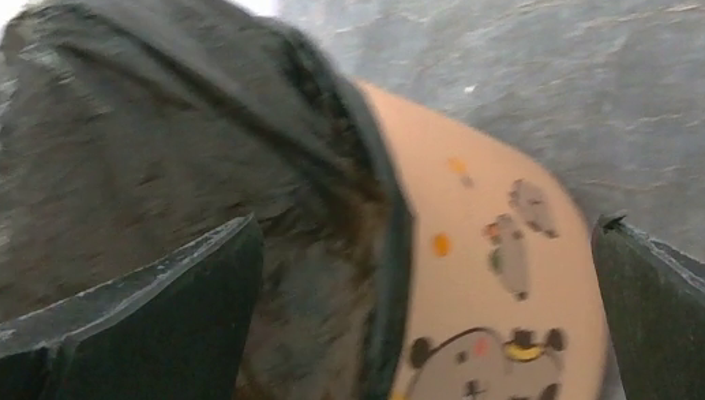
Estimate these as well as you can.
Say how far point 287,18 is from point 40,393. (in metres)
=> 0.809
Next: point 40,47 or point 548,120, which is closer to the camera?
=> point 40,47
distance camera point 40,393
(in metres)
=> 0.073
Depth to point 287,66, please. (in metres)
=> 0.177
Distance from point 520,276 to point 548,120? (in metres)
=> 0.139
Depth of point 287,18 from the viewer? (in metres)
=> 0.831
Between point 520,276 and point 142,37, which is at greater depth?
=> point 520,276
